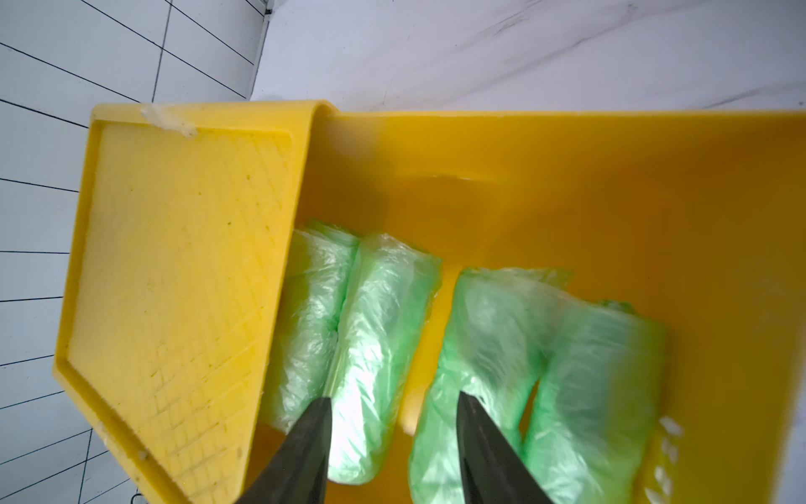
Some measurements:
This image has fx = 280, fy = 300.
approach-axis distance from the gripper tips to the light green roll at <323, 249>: 5.6 centimeters
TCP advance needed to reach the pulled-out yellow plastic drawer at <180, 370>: 3.5 centimeters
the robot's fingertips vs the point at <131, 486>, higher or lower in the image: Higher
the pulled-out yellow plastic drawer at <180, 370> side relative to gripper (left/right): Left
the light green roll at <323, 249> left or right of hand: Left
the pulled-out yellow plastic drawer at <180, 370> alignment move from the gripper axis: Left by 10.4 centimeters; down by 2.1 centimeters
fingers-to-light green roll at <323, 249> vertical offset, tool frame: Up by 3.0 centimeters
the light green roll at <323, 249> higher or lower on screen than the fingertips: Higher
